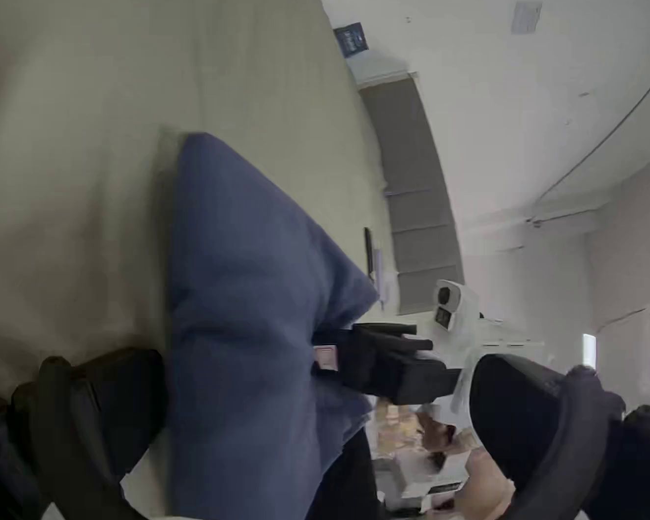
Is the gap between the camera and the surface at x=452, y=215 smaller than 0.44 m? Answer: nope
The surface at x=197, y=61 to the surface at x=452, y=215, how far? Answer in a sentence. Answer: The surface at x=452, y=215 lies at a distance from the surface at x=197, y=61 of about 1.105 m.
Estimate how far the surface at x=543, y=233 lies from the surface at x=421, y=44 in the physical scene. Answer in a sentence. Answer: Taking depth into account, the surface at x=421, y=44 and the surface at x=543, y=233 are 5.397 m apart.
